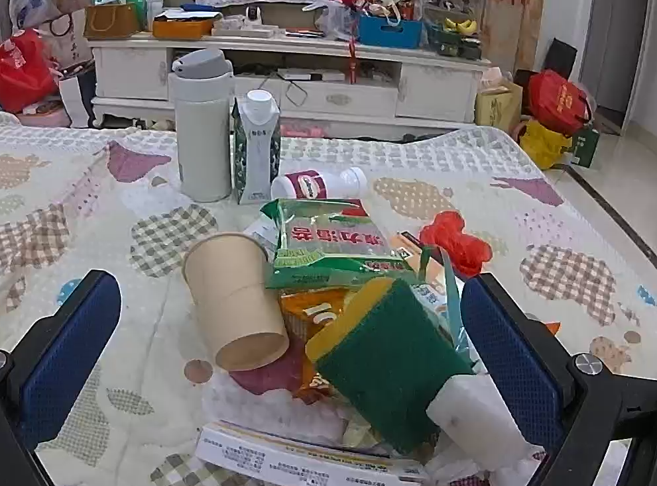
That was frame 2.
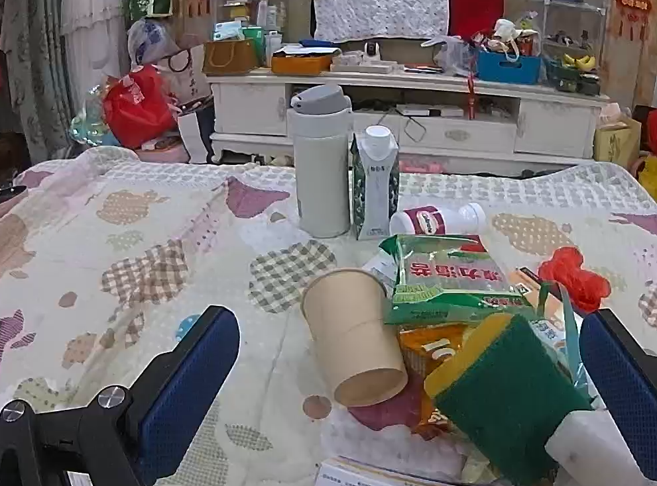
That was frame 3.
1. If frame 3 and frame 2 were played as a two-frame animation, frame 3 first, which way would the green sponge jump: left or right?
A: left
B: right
A
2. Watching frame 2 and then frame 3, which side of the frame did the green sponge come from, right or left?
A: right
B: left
B
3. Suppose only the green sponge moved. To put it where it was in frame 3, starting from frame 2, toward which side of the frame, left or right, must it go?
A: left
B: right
B
